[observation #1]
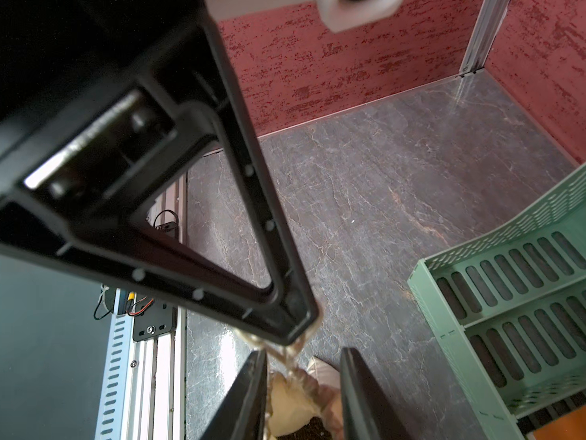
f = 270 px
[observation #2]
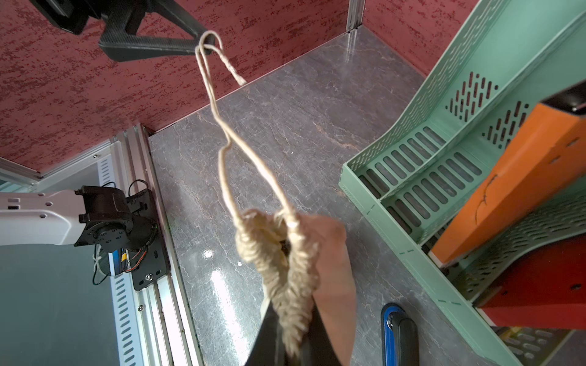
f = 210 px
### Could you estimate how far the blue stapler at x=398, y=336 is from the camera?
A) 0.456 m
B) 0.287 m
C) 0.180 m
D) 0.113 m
B) 0.287 m

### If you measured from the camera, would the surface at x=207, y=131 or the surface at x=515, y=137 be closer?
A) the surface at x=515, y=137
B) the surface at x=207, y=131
A) the surface at x=515, y=137

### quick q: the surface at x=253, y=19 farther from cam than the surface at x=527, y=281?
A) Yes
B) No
A) Yes

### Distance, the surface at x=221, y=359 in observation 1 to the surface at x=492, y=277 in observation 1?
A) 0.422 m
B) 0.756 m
A) 0.422 m

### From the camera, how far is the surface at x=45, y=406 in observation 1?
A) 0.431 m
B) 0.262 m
A) 0.431 m

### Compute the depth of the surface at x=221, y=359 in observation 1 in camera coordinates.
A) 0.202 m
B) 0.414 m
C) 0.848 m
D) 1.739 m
B) 0.414 m

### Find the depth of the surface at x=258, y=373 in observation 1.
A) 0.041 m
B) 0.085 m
B) 0.085 m

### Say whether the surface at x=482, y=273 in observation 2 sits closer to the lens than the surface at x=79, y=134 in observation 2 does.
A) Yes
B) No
A) Yes

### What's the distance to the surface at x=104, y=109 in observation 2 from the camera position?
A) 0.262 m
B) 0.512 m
B) 0.512 m

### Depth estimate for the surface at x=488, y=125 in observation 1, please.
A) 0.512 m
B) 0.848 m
A) 0.512 m

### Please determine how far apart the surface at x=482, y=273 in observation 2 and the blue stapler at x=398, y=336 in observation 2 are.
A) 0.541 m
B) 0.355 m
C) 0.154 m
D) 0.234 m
C) 0.154 m

